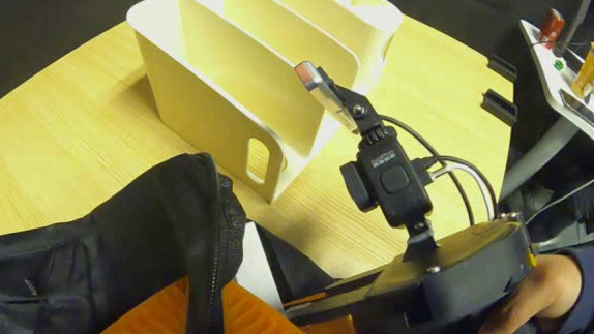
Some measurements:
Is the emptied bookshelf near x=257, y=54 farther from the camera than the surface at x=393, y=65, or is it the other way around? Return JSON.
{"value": "surface at x=393, y=65"}
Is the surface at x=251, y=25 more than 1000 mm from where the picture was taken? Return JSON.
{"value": false}
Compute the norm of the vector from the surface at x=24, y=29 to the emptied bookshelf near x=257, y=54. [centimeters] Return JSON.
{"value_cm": 39.2}
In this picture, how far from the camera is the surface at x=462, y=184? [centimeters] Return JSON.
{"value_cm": 47.9}
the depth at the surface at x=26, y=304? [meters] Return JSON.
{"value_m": 0.220}
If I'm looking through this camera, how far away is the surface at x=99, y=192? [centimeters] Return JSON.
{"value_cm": 36.1}
